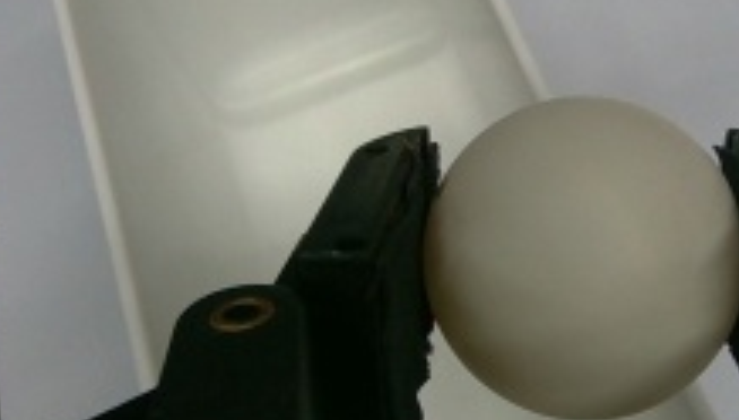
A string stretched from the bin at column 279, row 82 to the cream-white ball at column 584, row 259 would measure 20.8 cm.
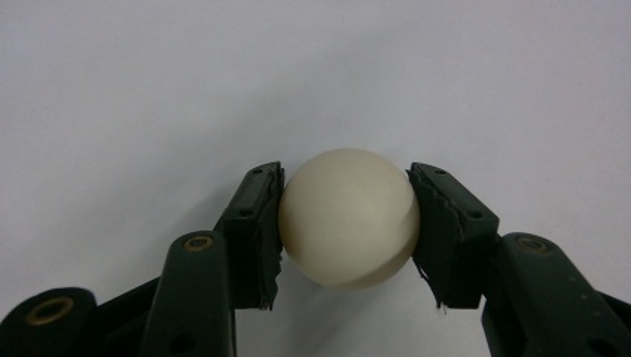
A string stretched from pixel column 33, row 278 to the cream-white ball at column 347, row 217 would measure 13.3 cm.
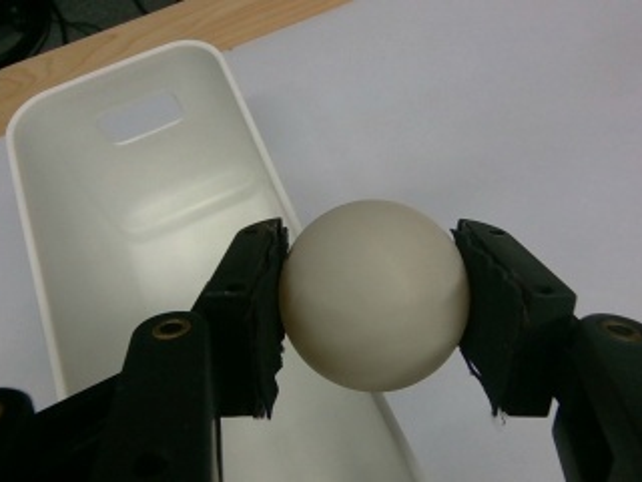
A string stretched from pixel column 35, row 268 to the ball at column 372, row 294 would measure 13.7 cm.
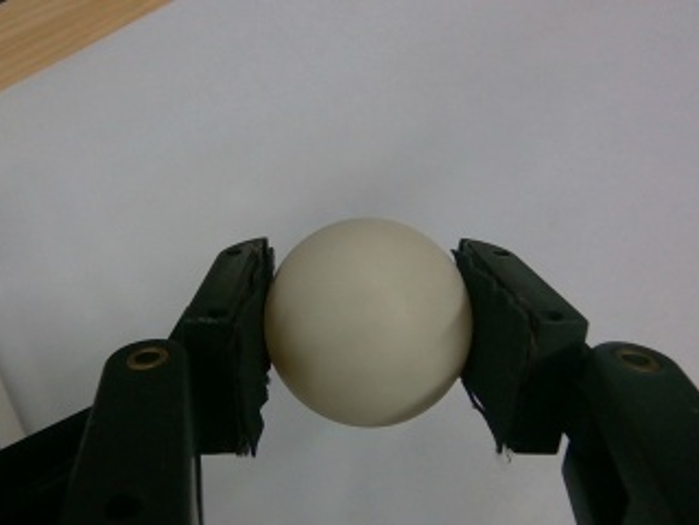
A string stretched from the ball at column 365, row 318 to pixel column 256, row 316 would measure 2.1 cm.
